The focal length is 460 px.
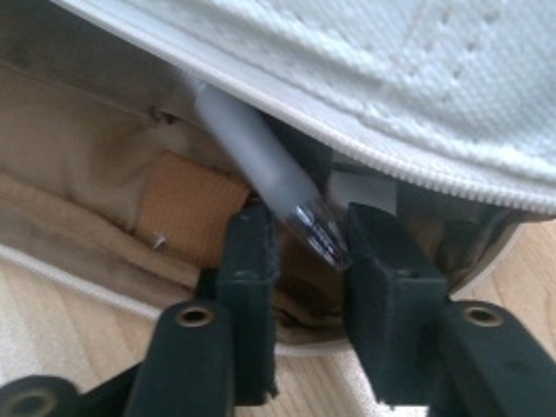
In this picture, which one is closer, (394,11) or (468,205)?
(394,11)

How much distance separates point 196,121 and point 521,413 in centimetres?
10.0

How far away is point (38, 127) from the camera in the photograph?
127mm

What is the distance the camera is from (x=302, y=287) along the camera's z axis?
0.097 metres

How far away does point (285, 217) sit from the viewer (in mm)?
96

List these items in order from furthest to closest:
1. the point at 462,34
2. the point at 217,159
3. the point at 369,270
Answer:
the point at 217,159, the point at 369,270, the point at 462,34

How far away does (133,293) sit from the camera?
11.5cm

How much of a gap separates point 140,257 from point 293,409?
0.054 m

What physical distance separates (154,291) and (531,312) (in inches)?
3.92

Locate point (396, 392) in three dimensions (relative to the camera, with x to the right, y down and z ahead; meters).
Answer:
(0.019, 0.030, 0.074)

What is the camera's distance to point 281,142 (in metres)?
0.108

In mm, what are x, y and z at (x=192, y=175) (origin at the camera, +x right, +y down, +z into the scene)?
(-21, -8, 114)

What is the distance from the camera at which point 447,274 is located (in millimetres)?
114

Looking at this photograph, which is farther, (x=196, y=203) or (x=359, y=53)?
(x=196, y=203)

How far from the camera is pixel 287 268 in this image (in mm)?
98

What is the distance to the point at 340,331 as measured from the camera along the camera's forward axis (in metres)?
0.100

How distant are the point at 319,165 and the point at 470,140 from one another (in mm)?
47

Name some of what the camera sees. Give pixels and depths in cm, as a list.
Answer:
- grey pen (266,165): 9.6 cm
